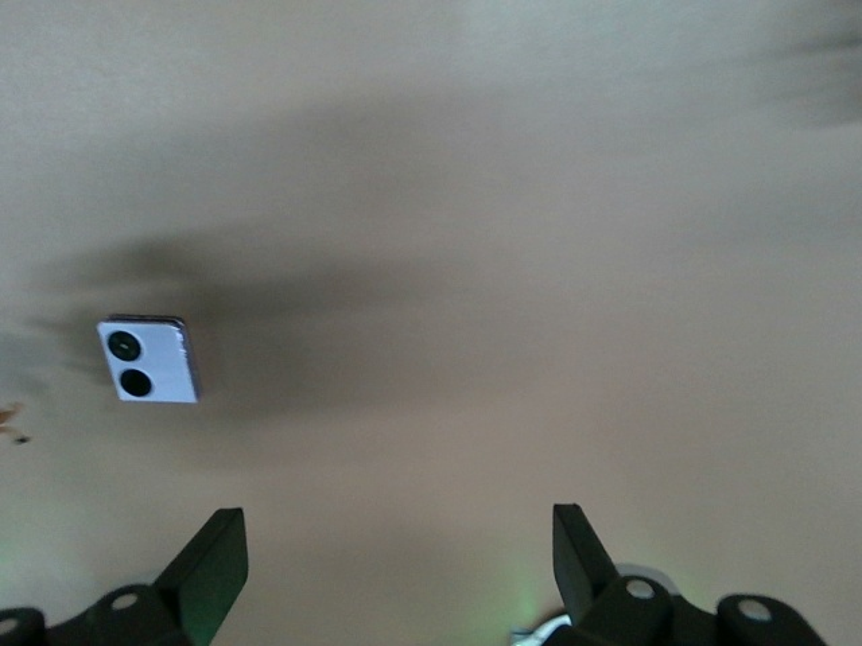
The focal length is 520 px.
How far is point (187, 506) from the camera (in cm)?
58.3
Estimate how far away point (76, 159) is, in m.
0.409
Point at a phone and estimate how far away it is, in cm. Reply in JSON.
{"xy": [150, 361], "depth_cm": 47.5}
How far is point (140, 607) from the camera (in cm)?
10.1
